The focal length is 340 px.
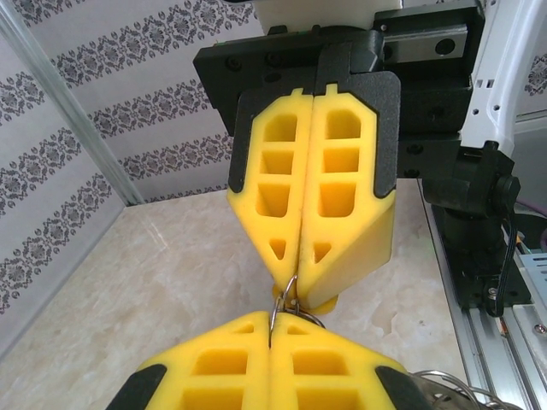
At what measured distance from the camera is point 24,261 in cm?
67.7

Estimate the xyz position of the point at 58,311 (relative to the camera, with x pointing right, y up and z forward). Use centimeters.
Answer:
(-39.7, -19.7, 63.2)

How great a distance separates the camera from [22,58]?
72.9cm

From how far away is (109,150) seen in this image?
0.88 m

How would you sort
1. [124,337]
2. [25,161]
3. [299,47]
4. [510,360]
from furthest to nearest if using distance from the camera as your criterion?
[25,161] > [124,337] > [510,360] > [299,47]

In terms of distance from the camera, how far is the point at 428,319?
0.38 meters

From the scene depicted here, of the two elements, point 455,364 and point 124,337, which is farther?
point 124,337

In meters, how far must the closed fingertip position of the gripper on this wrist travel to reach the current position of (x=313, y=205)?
0.04

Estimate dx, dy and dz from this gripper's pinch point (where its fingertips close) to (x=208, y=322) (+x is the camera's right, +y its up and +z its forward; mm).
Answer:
(-86, -132, 392)

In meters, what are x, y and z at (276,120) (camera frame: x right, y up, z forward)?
(0.003, 0.029, 0.110)

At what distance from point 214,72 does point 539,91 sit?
2.251ft

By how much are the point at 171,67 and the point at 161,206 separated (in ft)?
1.06

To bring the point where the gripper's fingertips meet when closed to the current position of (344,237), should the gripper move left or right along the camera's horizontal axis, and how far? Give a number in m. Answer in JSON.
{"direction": "right", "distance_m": 0.020}

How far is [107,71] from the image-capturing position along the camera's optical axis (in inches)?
29.21

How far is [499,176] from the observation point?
1.114 feet

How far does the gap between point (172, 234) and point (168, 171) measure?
0.791 feet

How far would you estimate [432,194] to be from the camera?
380 mm

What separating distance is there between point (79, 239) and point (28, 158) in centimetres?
21.0

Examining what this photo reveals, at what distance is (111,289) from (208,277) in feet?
0.69

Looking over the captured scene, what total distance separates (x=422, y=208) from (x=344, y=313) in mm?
217

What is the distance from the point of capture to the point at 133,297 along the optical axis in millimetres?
587

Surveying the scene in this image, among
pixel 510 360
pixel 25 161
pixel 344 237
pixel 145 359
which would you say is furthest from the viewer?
pixel 25 161

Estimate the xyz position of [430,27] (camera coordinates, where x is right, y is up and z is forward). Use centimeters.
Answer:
(5.5, 6.1, 11.3)

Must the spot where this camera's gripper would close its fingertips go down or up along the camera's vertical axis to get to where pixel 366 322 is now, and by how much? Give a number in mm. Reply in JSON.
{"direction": "down", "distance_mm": 104}

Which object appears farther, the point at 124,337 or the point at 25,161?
the point at 25,161

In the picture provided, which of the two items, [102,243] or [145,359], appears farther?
[102,243]

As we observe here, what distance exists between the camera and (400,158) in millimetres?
148
